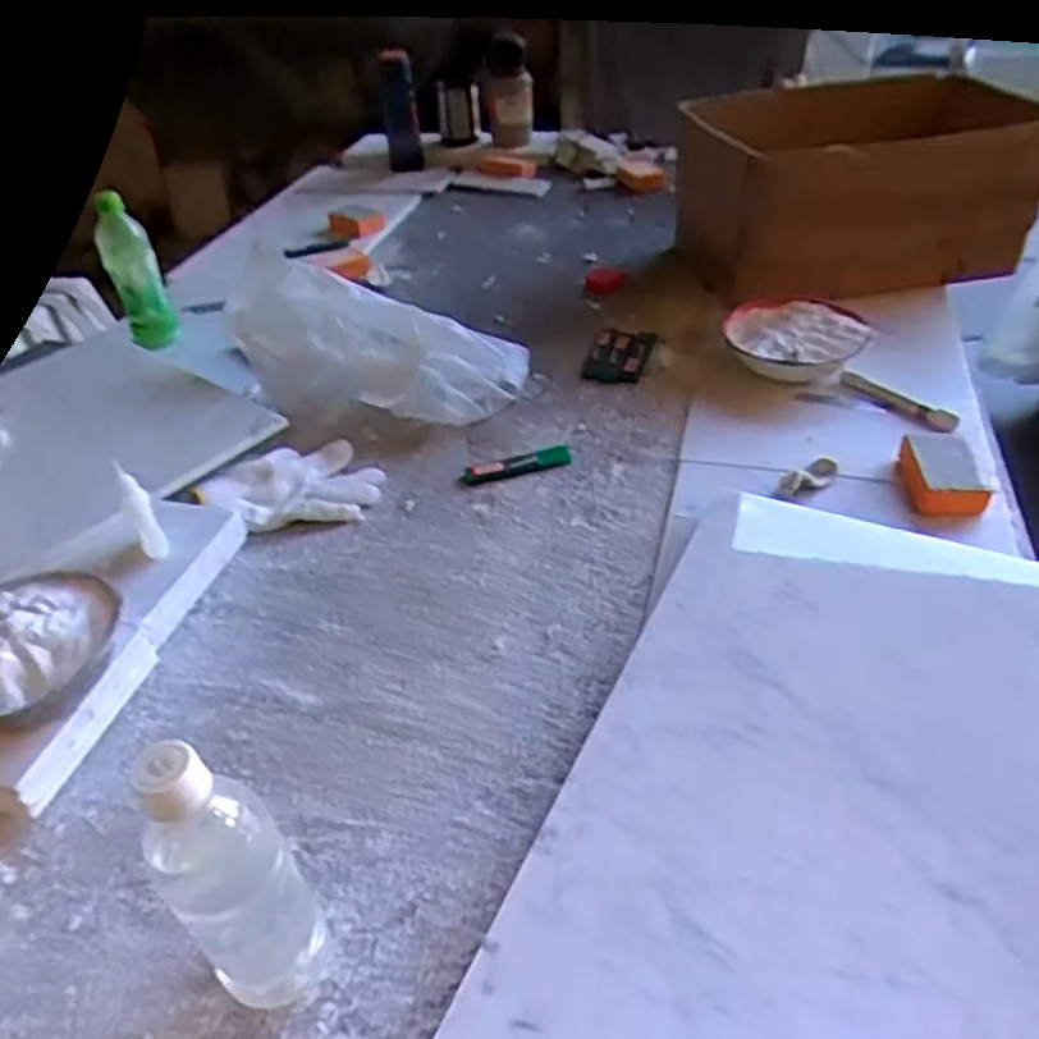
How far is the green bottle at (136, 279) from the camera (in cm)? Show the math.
Edges: (101, 191), (166, 347)
Real span ≈ 23.1 cm
Span in the image = √((166 − 101)² + (347 − 191)²) = 169 px
Focal length ≈ 820 px
Depth = focal length × real span / span in the image = 820 × 23.1 / 169 = 112.1 cm
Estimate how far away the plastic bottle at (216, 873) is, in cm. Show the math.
Edges: (143, 752), (306, 996)
Real span ≈ 15.9 cm
Span in the image = √((306 − 143)² + (996 − 752)²) = 293 px
Depth = focal length × real span / span in the image = 820 × 15.9 / 293 = 44.5 cm
